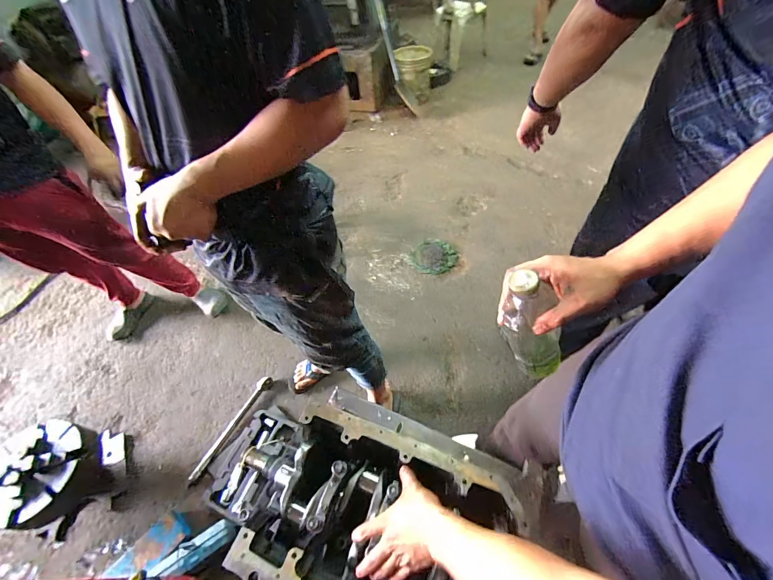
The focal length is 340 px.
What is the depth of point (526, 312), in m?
0.40
